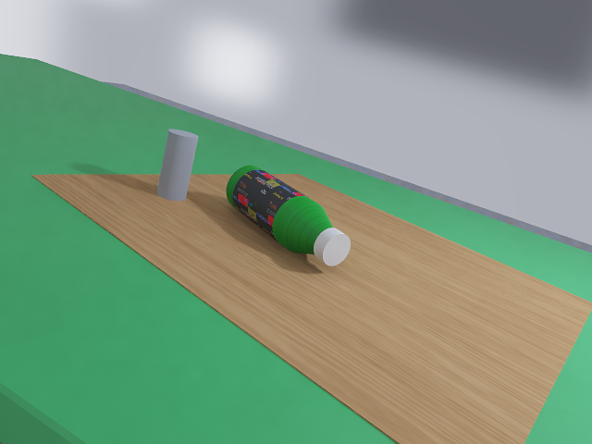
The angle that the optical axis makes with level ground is 17°.
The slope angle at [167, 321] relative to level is 0°.
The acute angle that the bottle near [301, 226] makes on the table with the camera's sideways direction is 54°.
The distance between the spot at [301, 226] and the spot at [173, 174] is 6.0 inches.
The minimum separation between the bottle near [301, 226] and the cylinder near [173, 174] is 1.5 inches.
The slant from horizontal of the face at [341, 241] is 90°.
